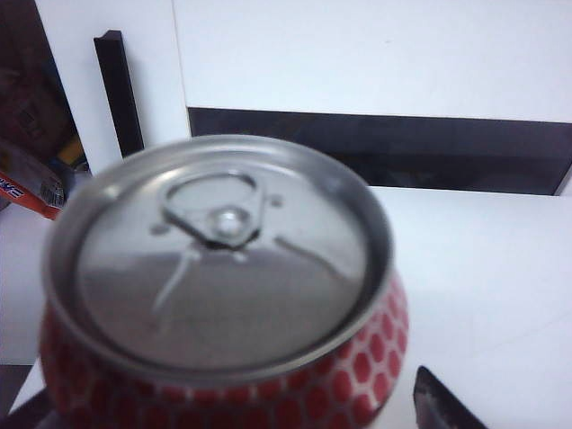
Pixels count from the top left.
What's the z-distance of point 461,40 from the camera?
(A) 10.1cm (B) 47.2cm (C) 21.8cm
(C)
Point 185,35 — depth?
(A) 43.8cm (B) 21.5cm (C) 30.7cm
(B)
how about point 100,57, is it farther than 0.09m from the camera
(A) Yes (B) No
(A)
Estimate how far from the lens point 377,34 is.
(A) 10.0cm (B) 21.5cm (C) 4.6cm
(B)
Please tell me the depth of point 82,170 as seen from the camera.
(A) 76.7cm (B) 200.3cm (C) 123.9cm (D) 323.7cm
(A)
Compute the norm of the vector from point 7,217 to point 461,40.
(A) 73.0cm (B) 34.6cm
(A)
